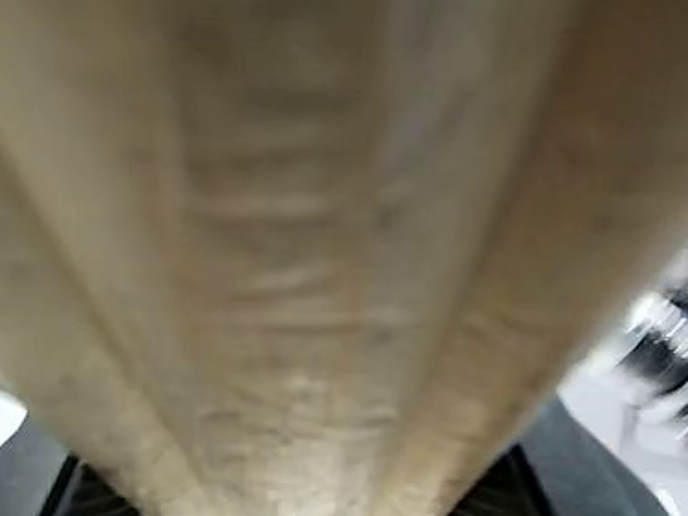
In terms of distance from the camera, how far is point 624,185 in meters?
0.040

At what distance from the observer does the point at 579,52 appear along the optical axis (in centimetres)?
3.5

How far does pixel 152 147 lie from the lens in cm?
3.5

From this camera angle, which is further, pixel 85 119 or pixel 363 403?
pixel 363 403

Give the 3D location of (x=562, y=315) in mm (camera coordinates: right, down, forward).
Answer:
(17, 5, 46)

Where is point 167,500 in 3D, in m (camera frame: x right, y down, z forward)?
(-0.022, 0.030, 0.065)

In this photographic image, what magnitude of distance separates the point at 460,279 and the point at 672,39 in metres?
0.019

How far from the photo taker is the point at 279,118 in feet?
0.113

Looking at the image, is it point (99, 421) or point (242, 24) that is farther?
point (99, 421)

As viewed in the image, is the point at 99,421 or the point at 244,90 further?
the point at 99,421

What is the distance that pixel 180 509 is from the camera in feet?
0.217

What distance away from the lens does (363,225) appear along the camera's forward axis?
0.040 meters

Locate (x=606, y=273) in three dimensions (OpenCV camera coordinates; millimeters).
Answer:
(19, 1, 44)

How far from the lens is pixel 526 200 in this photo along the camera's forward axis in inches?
1.58

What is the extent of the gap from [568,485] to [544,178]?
0.038 meters

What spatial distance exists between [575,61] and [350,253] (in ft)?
0.059

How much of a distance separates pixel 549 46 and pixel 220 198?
2.2 centimetres

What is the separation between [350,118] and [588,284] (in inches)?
0.90

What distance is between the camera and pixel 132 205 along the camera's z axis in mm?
38

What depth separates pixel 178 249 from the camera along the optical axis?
0.040 meters

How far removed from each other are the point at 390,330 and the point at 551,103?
21 millimetres
